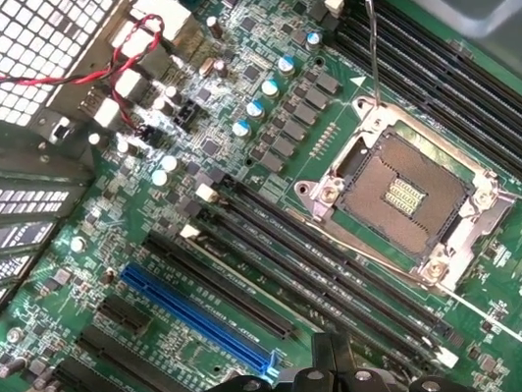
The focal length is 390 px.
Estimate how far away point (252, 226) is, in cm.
20.7
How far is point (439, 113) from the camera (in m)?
0.21
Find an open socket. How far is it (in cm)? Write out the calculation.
Location: (406, 189)
Edge pixels: (340, 152), (473, 244)
Size in pixels = √((473 - 340)² + (244 - 152)²) = 162 px
True size ≈ 8.7 cm
Depth = focal length × true size / size in pixels = 390 × 8.7 / 162 = 20.9 cm
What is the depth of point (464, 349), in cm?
21.5
